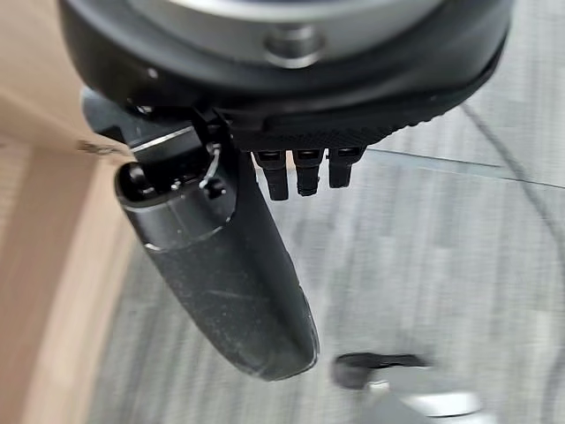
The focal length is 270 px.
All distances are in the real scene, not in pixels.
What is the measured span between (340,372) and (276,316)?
56.4 centimetres

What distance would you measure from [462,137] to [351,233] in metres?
0.318

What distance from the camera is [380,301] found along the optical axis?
0.572 metres

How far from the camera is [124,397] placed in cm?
62.8

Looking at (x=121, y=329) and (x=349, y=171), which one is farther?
(x=121, y=329)

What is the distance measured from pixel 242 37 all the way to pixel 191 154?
0.093ft

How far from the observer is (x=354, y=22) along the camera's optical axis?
42mm

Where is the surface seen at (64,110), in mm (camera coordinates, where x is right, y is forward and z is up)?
(-332, 408, 168)

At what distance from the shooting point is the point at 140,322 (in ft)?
2.129

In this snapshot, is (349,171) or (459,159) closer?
(349,171)

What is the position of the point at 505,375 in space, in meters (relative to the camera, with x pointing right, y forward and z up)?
(0.424, 0.504, -0.294)

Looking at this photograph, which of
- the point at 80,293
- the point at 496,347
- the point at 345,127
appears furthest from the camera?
the point at 80,293

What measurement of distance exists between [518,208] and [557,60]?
358 millimetres

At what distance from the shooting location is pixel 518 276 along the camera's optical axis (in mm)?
528

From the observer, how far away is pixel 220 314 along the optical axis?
3.01 inches

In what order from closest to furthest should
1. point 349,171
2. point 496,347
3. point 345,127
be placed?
point 345,127 < point 349,171 < point 496,347

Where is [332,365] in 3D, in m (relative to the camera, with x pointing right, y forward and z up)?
(0.105, 0.560, -0.302)

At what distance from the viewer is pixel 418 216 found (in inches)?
22.90

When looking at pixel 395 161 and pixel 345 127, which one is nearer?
pixel 345 127

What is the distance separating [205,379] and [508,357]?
61.3 centimetres

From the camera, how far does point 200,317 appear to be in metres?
0.077

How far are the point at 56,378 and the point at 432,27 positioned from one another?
866mm

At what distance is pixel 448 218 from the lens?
0.570m
